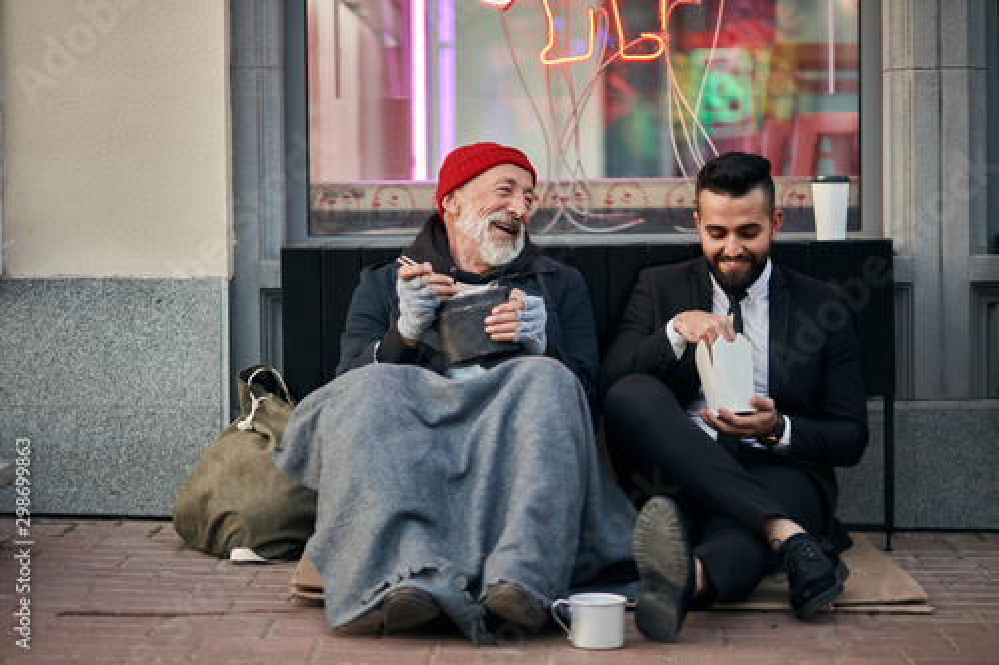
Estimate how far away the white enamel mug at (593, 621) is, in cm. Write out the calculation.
Edges: (551, 613), (626, 613)
True span ~ 19.9 cm
Apparent span = 626 - 551 = 75 px
Focal length ~ 1370 px
Distance = focal length * true span / apparent span = 1370 * 19.9 / 75 = 363.5 cm
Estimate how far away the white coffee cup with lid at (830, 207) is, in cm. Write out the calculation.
Edges: (830, 174), (830, 240)
True span ~ 25.4 cm
Apparent span = 240 - 174 = 66 px
Distance = focal length * true span / apparent span = 1370 * 25.4 / 66 = 527.2 cm
